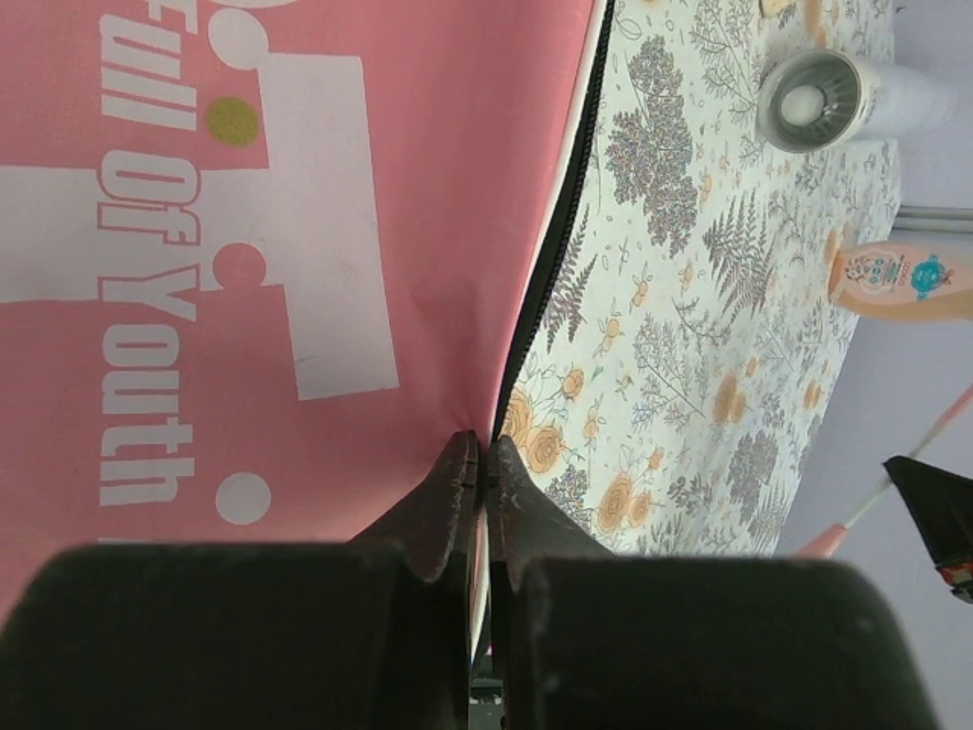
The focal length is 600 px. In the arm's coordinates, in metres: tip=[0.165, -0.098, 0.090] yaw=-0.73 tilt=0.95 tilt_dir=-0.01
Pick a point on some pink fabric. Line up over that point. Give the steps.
Pink fabric: at (467, 79)
Going straight down, the gripper lands at: (424, 423)
Gap right in the picture ≈ 0.016 m
Gap up in the picture ≈ 0.088 m
Picture right, in the arm's axes = (cos(yaw), sin(yaw)) = (cos(-0.73), sin(-0.73)) = (0.745, -0.667)
Picture up, in the arm's axes = (-sin(yaw), cos(yaw)) = (0.667, 0.745)
Move = gap right × picture right + gap up × picture up = 0.016 × (0.745, -0.667) + 0.088 × (0.667, 0.745) = (0.071, 0.055) m
Target = tip + move = (0.165, -0.098) + (0.071, 0.055) = (0.236, -0.043) m
Distance to move = √(0.071² + 0.055²) = 0.090 m
Lined up before moving (within 0.02 m)? 0.090 ≥ 0.02, so no
